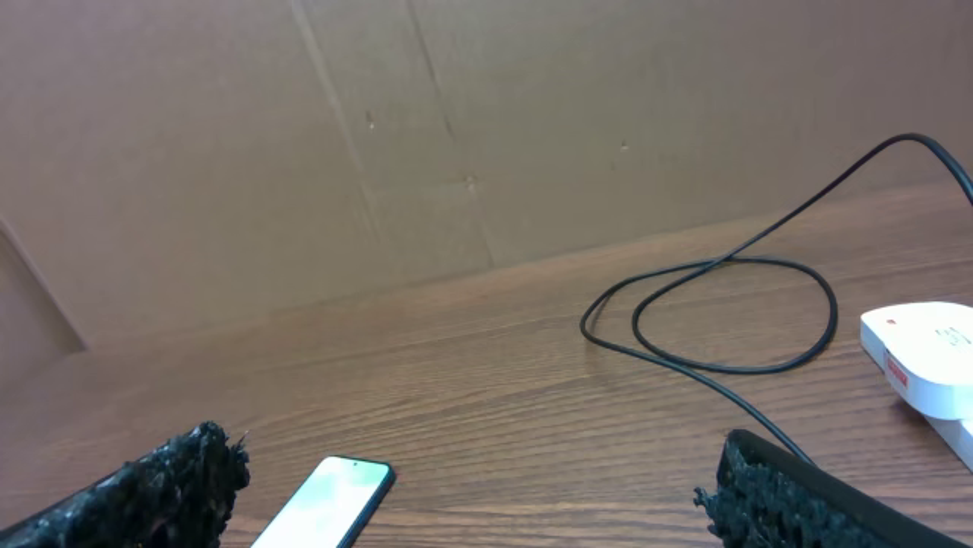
fingertip-to-white adapter distance: 0.279 metres.
